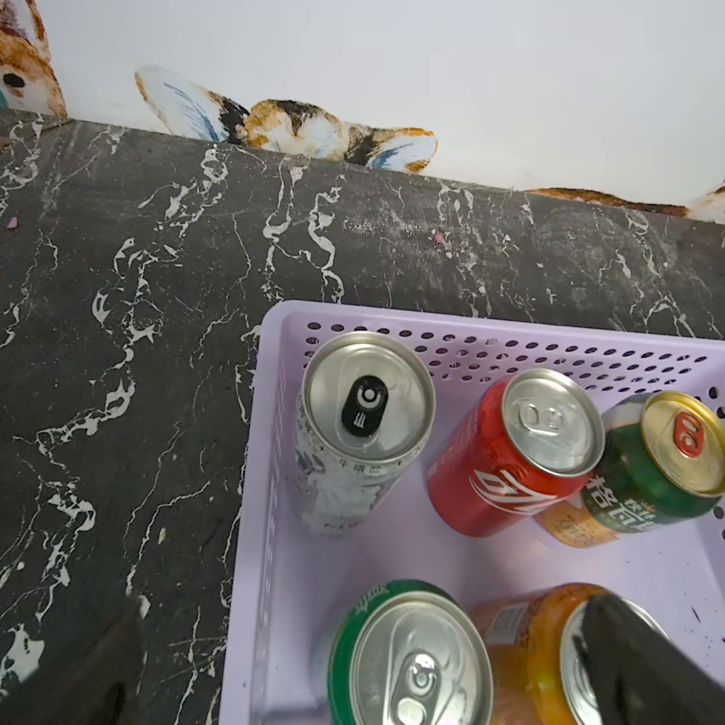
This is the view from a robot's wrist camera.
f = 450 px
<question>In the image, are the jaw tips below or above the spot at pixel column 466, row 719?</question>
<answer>above</answer>
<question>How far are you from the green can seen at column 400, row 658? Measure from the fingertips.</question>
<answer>9.3 cm</answer>
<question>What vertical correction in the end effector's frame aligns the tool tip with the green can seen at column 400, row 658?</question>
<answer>8.1 cm down</answer>
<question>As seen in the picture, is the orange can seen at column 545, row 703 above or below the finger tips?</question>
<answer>below</answer>
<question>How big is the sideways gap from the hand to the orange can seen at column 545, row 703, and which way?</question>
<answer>6.9 cm right</answer>
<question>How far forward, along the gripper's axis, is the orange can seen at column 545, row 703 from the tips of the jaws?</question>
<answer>4.1 cm</answer>
